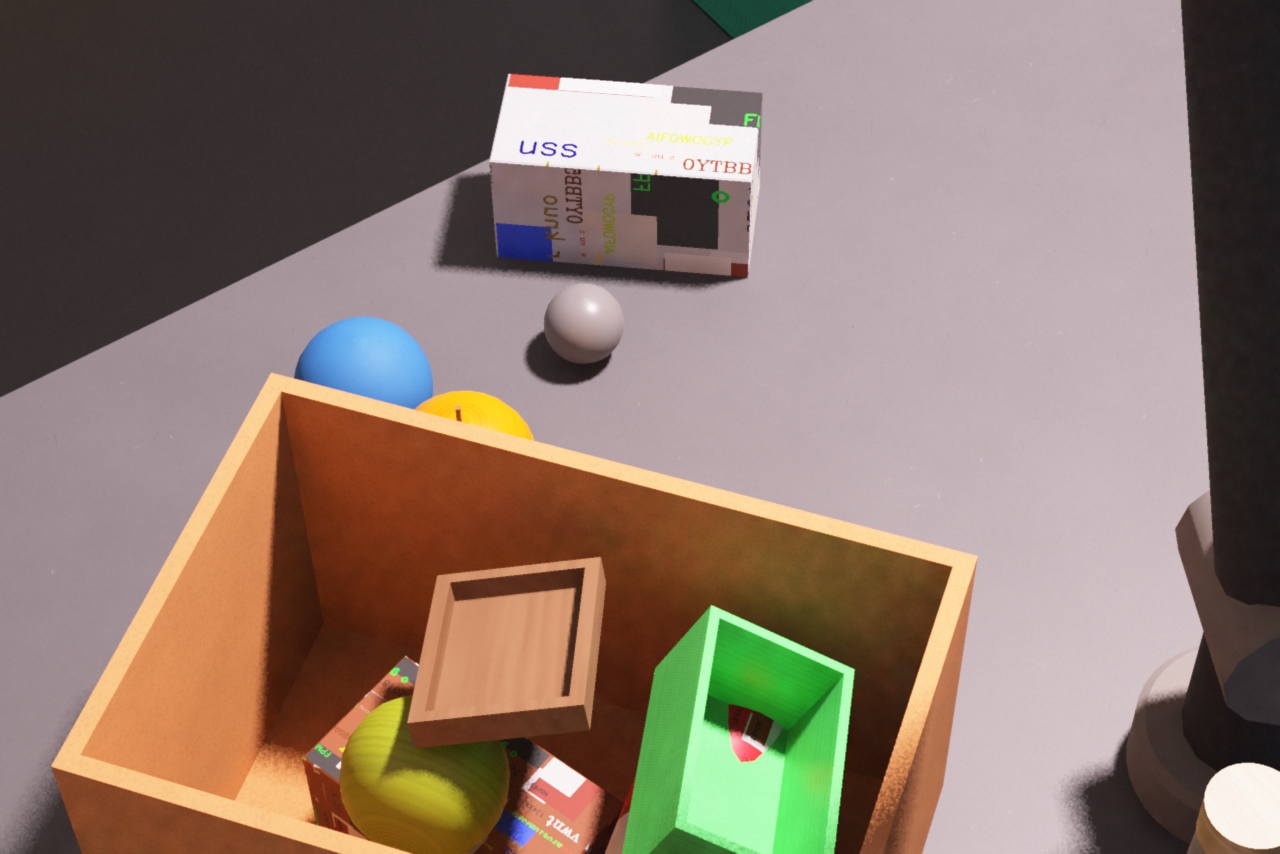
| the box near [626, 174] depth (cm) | 129.1 |
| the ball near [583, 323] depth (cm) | 127.4 |
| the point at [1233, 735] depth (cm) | 108.5 |
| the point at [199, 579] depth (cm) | 103.6 |
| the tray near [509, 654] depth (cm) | 102.8 |
